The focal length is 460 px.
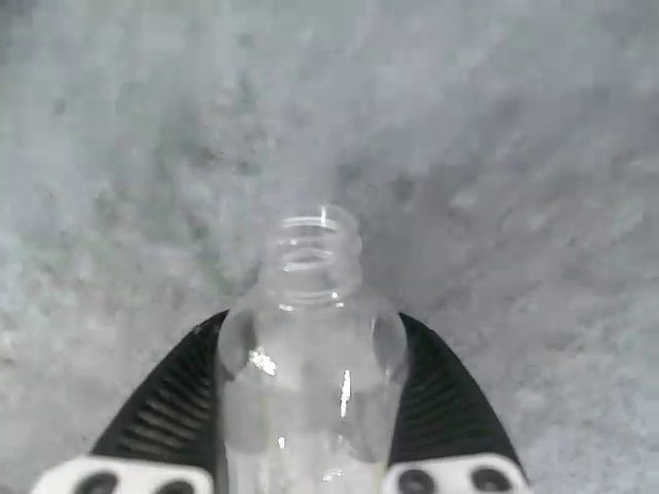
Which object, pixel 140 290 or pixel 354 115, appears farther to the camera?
pixel 140 290

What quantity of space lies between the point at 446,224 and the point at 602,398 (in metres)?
0.072

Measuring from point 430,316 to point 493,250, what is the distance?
25 millimetres

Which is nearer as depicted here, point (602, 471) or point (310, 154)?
point (310, 154)

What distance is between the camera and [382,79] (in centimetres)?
9.7

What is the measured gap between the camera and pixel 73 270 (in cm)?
12.8

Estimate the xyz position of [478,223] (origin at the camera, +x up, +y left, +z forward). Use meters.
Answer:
(0.006, -0.033, 0.111)

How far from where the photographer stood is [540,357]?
128mm

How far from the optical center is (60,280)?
129 mm

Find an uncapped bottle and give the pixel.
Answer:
[308,298]

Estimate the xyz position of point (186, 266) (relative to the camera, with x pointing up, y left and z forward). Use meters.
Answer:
(-0.005, 0.040, 0.124)

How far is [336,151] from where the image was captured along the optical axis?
0.105 m

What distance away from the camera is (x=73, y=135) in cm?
11.0

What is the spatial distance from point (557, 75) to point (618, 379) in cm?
8.6

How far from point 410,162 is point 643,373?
88mm

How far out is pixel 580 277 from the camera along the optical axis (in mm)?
115

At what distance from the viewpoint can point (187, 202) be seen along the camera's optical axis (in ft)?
0.377
